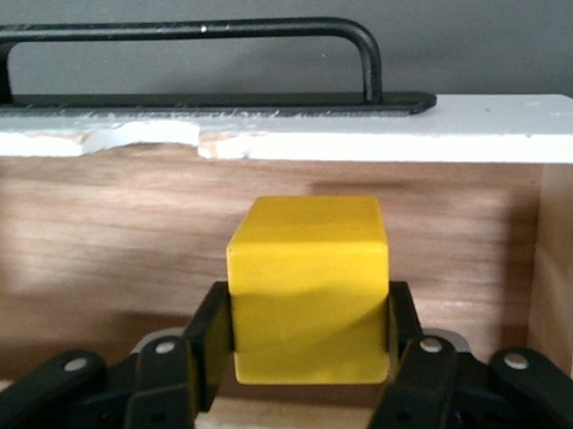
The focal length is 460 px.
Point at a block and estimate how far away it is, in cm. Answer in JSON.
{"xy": [308, 287], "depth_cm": 14.4}
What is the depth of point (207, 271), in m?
0.229
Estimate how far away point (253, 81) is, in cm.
32.4
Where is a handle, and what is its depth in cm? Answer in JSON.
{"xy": [177, 31], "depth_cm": 16.9}
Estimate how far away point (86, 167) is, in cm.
21.9
